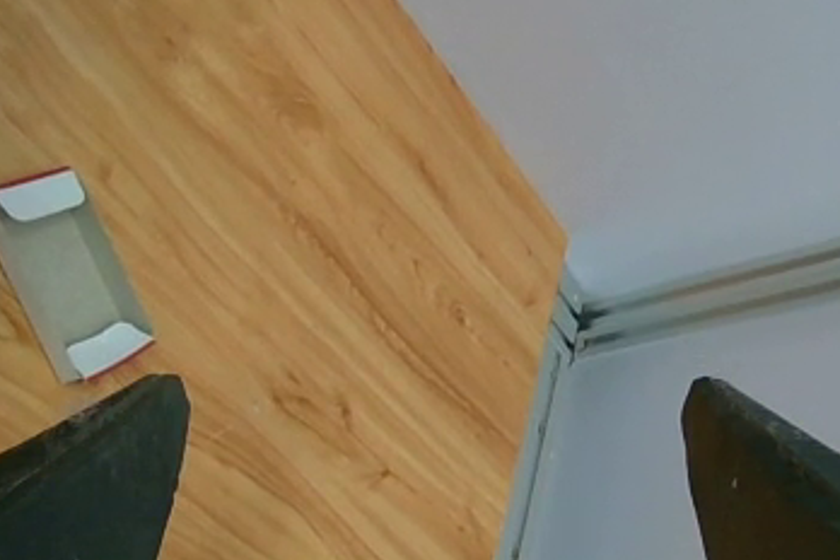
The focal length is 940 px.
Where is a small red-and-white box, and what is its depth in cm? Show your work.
Location: (68, 276)
Opposite edges: (20, 185), (113, 365)
Size in the image = √((113 - 20)² + (365 - 185)²) = 203 px
True size ≈ 7.3 cm
Depth = focal length × true size / size in the image = 940 × 7.3 / 203 = 33.8 cm
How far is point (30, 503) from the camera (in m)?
0.097
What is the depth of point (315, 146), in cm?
49.3
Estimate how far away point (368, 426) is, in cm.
47.4
